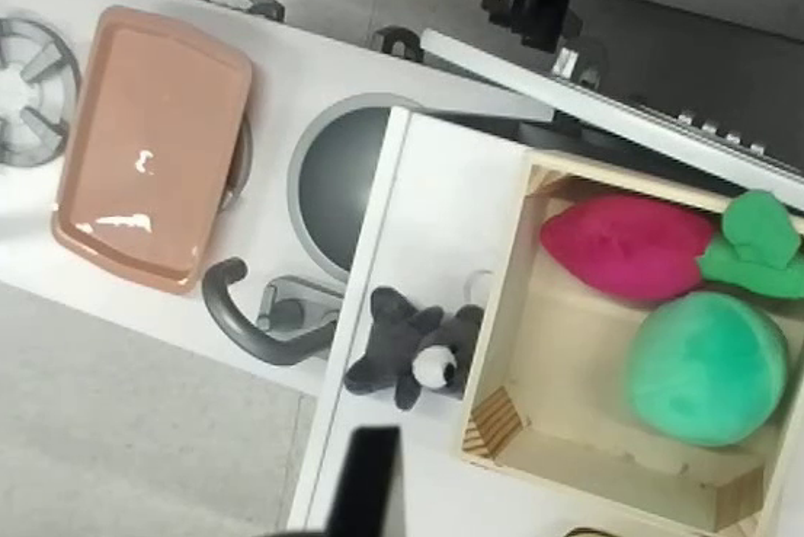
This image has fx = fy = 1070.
Pushed sideways the long way to the frame's border, which border does the box at (556, 428) hit, right or left? Answer: left
Viewed upside down, would the pink plush at (627, 239) look higher in the photo than the green round plush at (704, 374)? Answer: no
If the picture were mirrored top-to-bottom, would the green round plush at (704, 374) then sit nearer the bottom edge than the pink plush at (627, 239)? Answer: no
